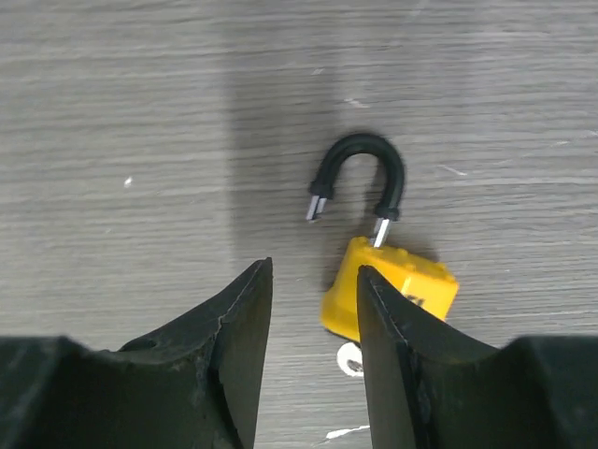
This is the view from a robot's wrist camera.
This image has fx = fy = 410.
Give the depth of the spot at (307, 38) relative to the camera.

About 5.7 inches.

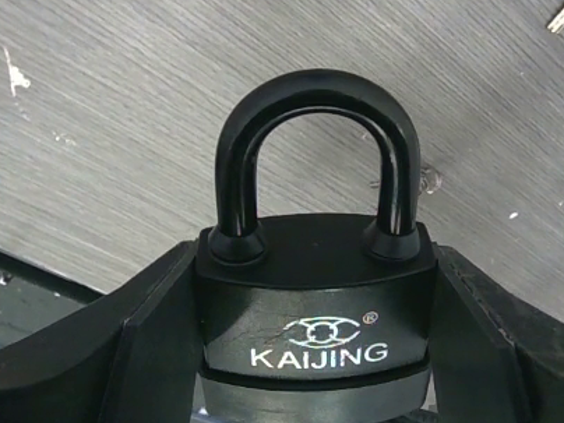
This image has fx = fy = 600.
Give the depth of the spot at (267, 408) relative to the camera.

About 5.4 inches.

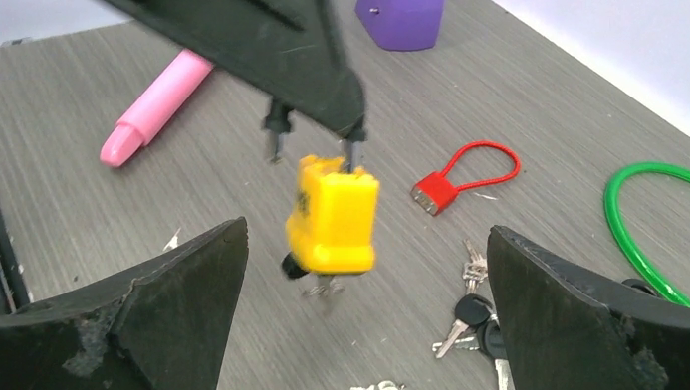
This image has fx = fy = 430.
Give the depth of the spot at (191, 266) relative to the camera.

About 4.3 inches.

